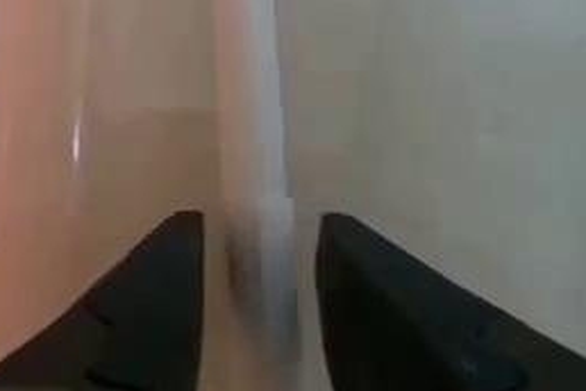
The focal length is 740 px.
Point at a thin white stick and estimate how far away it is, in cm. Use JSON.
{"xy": [255, 264], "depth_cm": 11.4}
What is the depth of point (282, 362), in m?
0.112
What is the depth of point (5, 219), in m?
0.116
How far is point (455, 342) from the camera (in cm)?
6.7
